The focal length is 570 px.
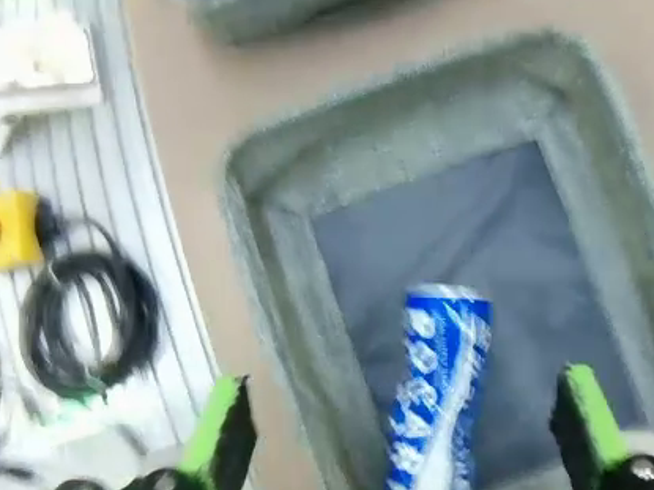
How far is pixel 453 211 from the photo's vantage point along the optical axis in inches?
13.99

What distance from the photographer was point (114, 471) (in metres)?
0.500

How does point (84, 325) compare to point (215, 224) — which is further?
point (84, 325)

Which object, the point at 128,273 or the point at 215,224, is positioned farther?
the point at 128,273

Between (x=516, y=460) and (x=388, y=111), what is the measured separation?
23.5 centimetres

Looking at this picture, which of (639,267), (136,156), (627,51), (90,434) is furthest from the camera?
(136,156)

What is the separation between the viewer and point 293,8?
0.341 meters

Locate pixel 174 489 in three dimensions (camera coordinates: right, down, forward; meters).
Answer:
(-0.028, 0.044, 0.094)

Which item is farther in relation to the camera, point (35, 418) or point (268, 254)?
point (35, 418)

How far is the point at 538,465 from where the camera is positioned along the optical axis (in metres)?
0.327

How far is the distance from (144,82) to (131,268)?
0.720ft

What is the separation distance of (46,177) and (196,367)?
0.897 feet

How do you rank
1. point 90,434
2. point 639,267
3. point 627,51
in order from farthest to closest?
point 90,434, point 627,51, point 639,267

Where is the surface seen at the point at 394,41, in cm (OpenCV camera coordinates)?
(4.5, -14.2, 37.7)

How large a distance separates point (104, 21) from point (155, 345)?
371 mm

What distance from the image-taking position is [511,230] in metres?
0.347

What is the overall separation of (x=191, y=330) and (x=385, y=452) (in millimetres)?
272

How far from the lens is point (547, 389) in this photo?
332 millimetres

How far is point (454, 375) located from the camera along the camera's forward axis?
316 mm

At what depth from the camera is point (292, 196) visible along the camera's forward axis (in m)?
0.366

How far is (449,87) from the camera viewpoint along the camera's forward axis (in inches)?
12.83

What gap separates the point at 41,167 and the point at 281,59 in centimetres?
35.6

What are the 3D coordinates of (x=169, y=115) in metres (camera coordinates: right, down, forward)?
(-0.119, -0.095, 0.407)
